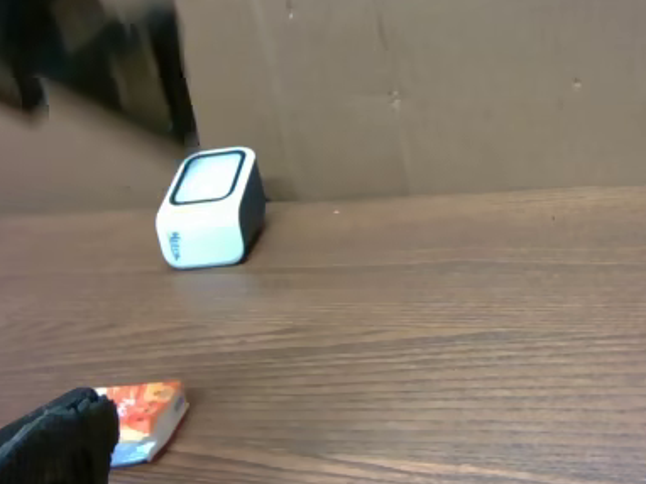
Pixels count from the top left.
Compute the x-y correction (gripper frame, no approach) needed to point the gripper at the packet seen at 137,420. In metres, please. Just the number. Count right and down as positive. [-0.160, 0.182]
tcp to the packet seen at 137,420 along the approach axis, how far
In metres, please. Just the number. 0.181
